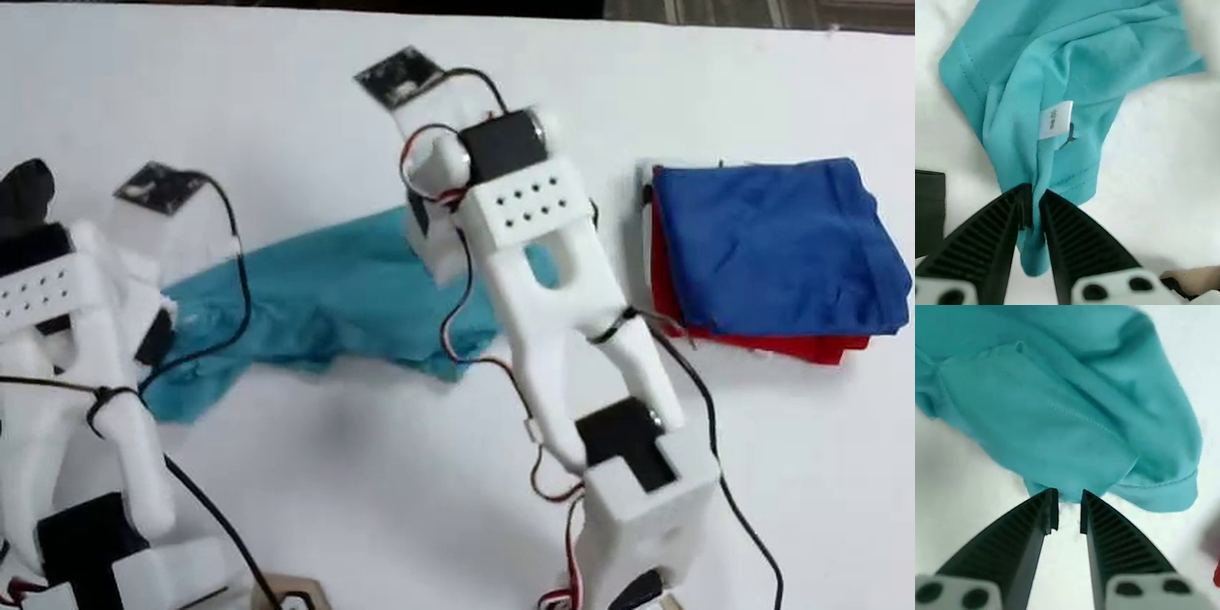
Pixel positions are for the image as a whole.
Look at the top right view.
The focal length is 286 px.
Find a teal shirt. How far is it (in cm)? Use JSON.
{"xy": [1086, 70], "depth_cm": 15.5}
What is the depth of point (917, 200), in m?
0.192
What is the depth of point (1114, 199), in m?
0.194
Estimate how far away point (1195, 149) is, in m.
0.179
